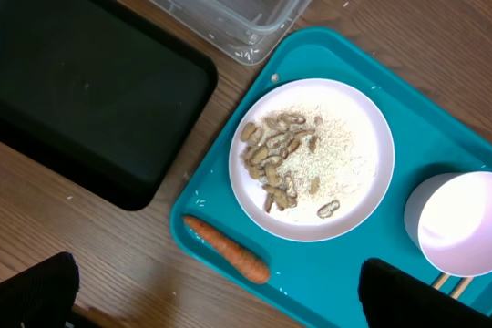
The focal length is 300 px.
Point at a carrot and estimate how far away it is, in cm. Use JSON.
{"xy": [248, 263], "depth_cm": 35.0}
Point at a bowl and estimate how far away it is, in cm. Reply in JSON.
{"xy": [458, 204], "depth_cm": 35.0}
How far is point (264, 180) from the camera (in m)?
0.348
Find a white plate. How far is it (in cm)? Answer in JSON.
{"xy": [312, 89], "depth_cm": 33.3}
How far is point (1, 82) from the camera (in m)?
0.338
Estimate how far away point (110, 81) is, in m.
0.337
